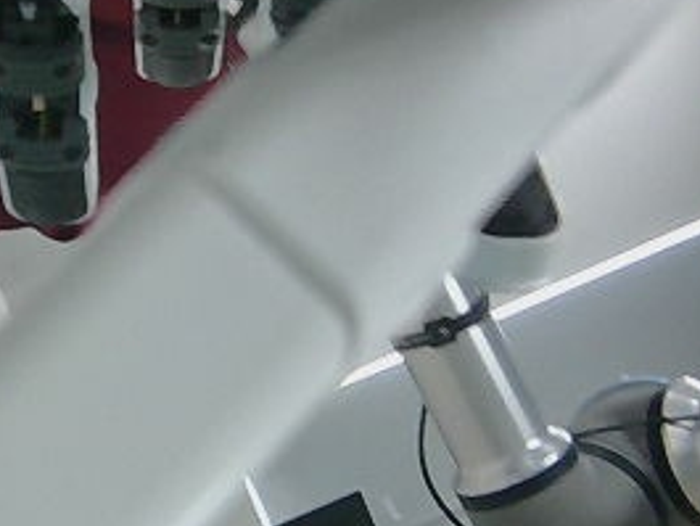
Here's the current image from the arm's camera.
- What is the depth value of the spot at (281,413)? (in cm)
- approximately 7.3 cm
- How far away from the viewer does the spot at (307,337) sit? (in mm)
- approximately 73 mm
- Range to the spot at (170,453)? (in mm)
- approximately 70 mm
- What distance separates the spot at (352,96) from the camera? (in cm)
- approximately 7.4 cm
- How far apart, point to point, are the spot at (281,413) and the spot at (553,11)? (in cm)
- approximately 3.0 cm
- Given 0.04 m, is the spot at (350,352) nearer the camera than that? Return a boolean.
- false
